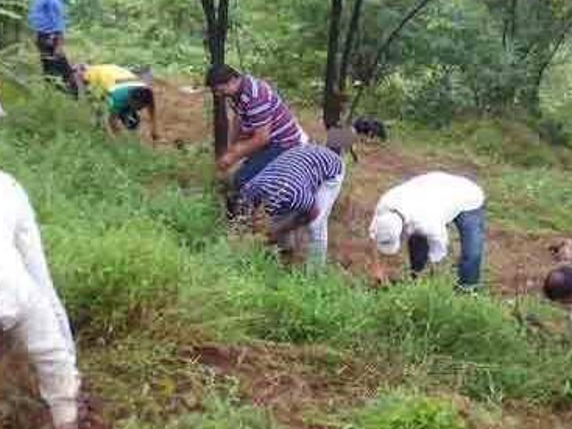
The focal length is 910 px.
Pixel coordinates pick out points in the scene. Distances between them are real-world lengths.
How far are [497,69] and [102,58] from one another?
20.2 ft

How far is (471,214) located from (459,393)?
5.99 feet

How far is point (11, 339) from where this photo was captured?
3.04m

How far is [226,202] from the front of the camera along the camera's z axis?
6396 mm

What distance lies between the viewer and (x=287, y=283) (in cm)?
472

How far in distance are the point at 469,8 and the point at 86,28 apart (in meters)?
6.47

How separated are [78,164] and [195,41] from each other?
30.1ft

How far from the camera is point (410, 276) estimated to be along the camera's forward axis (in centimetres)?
521

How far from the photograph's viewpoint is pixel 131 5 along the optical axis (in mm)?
14770

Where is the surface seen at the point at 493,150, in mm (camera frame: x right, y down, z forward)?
(2740, -844, 11941)

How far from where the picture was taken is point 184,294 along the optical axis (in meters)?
4.07

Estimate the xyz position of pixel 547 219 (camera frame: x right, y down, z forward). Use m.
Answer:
(2.62, 0.05, 9.03)

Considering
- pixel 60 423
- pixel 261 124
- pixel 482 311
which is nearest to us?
pixel 60 423

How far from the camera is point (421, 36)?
12.4 m

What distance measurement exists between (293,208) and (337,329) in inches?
47.7

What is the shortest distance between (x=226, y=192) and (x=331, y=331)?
2.40 metres

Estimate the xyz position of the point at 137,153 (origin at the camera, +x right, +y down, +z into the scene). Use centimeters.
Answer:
(-119, -49, 738)

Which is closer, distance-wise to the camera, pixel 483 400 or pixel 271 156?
pixel 483 400

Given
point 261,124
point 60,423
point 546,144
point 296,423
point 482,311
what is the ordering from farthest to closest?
1. point 546,144
2. point 261,124
3. point 482,311
4. point 296,423
5. point 60,423

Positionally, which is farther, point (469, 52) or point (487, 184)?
point (469, 52)

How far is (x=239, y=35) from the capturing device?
13.6 metres

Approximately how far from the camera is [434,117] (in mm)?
13039

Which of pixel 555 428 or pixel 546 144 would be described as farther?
pixel 546 144
